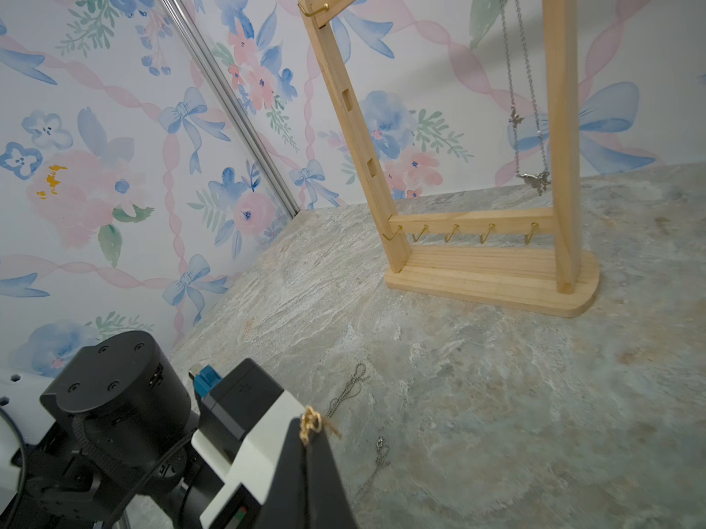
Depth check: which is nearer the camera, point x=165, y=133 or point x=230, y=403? point x=230, y=403
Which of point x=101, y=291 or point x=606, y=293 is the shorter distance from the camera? point x=606, y=293
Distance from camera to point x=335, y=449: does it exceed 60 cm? nope
